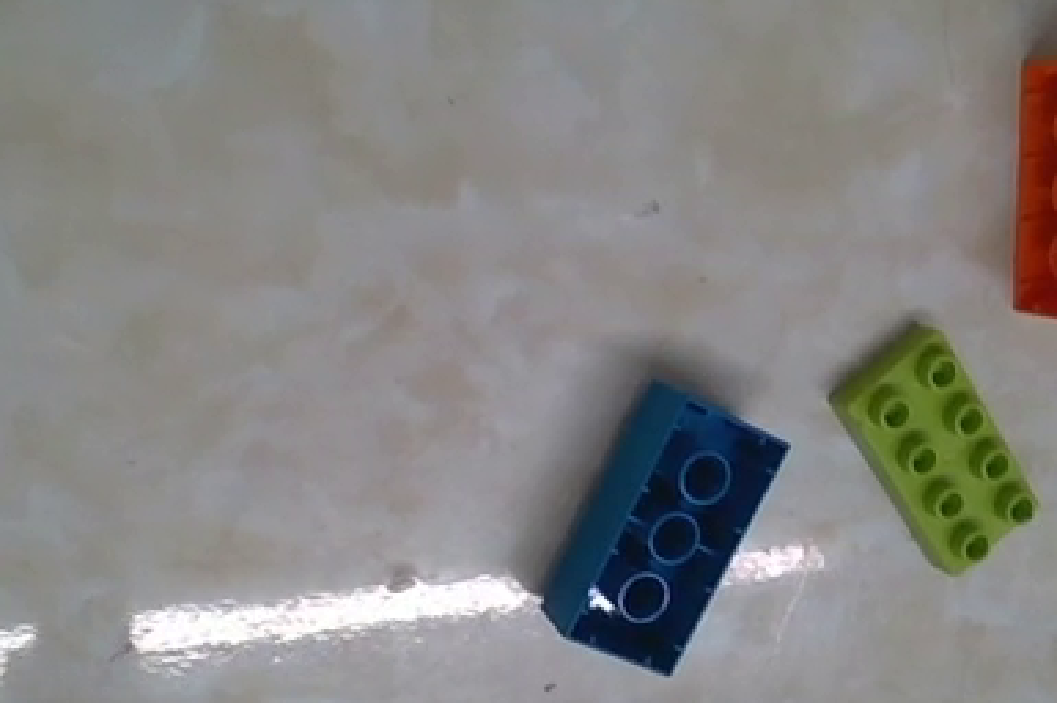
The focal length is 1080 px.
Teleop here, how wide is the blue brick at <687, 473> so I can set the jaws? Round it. About 4 cm
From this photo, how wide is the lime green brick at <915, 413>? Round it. About 3 cm
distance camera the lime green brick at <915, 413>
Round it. About 28 cm
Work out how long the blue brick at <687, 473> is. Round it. About 6 cm
